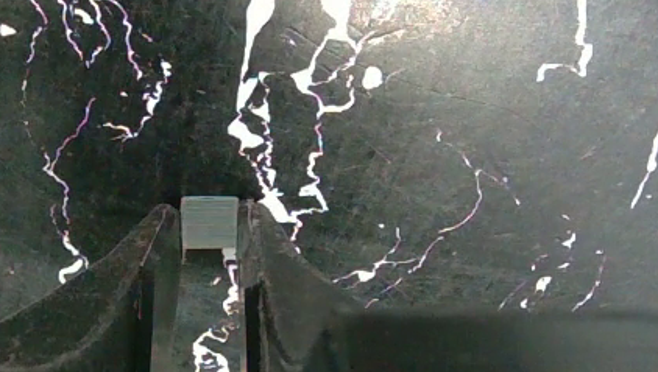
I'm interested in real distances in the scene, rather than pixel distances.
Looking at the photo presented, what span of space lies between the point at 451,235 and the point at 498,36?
0.161ft

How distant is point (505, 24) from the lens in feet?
0.44

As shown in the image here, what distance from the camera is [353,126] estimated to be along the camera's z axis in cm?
14.3

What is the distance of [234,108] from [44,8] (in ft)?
0.14

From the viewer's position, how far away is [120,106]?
0.13 meters

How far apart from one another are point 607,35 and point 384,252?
6.6cm

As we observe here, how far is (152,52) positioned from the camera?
0.417ft

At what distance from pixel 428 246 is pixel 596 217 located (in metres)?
0.04

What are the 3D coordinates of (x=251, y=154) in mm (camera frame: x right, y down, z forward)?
(-17, -7, 143)

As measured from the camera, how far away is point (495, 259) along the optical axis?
0.555 feet

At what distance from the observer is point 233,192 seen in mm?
148

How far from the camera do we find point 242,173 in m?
0.15

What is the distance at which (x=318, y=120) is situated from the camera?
14.1 centimetres

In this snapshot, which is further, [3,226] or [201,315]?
[201,315]

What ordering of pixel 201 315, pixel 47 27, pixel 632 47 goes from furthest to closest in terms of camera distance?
pixel 201 315 → pixel 632 47 → pixel 47 27

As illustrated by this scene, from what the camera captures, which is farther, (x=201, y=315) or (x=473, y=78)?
(x=201, y=315)

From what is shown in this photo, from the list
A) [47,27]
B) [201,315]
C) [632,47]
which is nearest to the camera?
[47,27]

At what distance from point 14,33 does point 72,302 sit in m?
0.06

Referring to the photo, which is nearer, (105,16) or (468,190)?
(105,16)

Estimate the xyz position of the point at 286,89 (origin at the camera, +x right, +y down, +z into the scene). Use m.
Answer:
(-0.009, -0.020, 0.136)

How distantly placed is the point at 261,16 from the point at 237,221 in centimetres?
4.8

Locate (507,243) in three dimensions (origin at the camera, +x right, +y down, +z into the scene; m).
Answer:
(0.041, 0.013, 0.167)

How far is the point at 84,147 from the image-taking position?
136 millimetres
